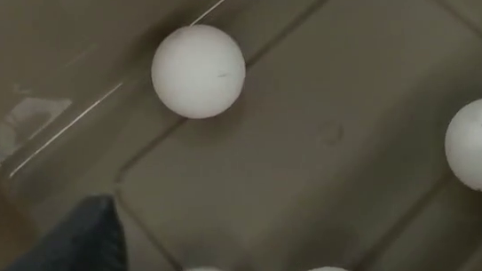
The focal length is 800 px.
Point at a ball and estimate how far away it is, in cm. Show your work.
Location: (199, 58)
Opposite edges: (151, 71), (245, 71)
Apparent size = 245 - 151 = 94 px
Physical size ~ 3.9 cm
Distance from the camera = focal length * physical size / apparent size = 800 * 3.9 / 94 = 33.2 cm
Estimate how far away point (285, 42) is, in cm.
37.1
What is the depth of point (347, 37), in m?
0.374
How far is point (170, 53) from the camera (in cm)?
33.2
